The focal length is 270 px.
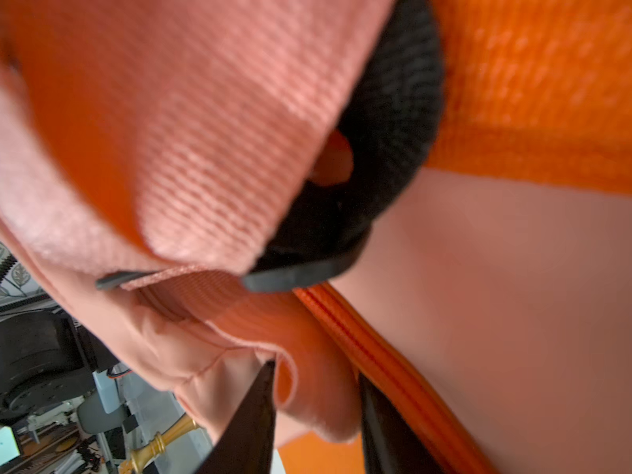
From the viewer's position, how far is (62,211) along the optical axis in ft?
0.159

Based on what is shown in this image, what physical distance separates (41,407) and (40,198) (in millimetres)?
378

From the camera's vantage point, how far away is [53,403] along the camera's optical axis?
0.967 ft

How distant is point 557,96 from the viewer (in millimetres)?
42

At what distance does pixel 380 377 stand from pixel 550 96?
0.076 metres

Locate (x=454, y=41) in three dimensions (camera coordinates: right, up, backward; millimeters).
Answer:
(24, 32, -45)

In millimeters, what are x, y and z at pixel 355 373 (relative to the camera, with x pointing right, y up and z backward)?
(14, -44, -94)

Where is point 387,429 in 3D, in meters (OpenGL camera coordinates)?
(0.018, -0.044, -0.067)

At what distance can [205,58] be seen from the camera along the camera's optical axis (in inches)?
1.72

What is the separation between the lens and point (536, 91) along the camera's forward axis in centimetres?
4.3

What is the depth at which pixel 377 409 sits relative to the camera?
0.241 ft

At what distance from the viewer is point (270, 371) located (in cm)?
8.9

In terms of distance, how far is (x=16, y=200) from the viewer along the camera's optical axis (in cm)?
4.9

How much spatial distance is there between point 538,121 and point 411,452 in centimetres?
6.7

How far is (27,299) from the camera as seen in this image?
53.2cm
